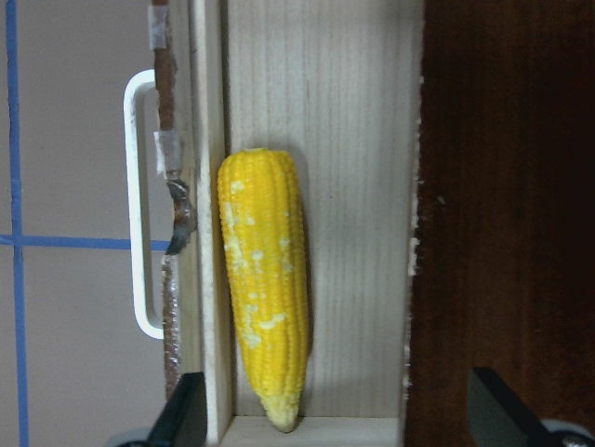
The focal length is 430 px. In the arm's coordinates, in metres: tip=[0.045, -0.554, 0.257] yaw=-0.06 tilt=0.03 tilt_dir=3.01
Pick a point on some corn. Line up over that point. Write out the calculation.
Corn: at (258, 188)
Going straight down, the gripper lands at: (323, 289)
Error right in the image ~ -0.038 m
Error up in the image ~ 0.070 m
Image right, in the arm's axes = (cos(yaw), sin(yaw)) = (cos(-0.06), sin(-0.06)) = (0.998, -0.060)
Image up, in the arm's axes = (-sin(yaw), cos(yaw)) = (0.060, 0.998)
Move = error right * image right + error up * image up = -0.038 * (0.998, -0.060) + 0.070 * (0.060, 0.998) = (-0.034, 0.072) m
New position = tip + move = (0.045, -0.554) + (-0.034, 0.072) = (0.011, -0.482) m
Length of the move = sqrt((-0.034)**2 + 0.072**2) = 0.080 m
Lined up to begin with (within 0.02 m)? 0.080 >= 0.02, so no
